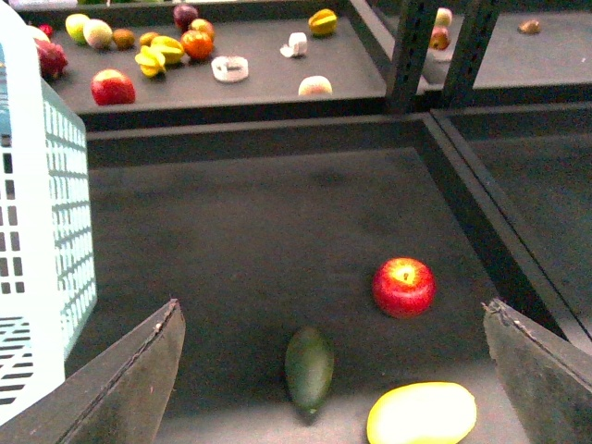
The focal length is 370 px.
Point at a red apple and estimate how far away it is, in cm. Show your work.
Location: (404, 288)
Opposite edges: (372, 287), (436, 287)
Span in the image = 436 − 372 = 64 px
True span ≈ 8.2 cm
Depth = focal length × true span ÷ span in the image = 370 × 8.2 ÷ 64 = 47.4 cm
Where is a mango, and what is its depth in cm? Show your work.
Location: (423, 413)
Opposite edges: (369, 412), (476, 412)
Span in the image = 476 − 369 = 107 px
True span ≈ 11.3 cm
Depth = focal length × true span ÷ span in the image = 370 × 11.3 ÷ 107 = 39.1 cm
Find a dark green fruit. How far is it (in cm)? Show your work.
Location: (310, 369)
Opposite edges: (301, 412), (315, 327)
Span in the image = √((315 − 301)² + (412 − 327)²) = 86 px
True span ≈ 9.5 cm
Depth = focal length × true span ÷ span in the image = 370 × 9.5 ÷ 86 = 40.9 cm
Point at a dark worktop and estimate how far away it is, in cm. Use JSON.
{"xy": [260, 232], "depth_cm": 61.3}
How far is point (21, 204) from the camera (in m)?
0.218
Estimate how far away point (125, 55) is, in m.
1.089
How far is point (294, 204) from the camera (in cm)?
65.8
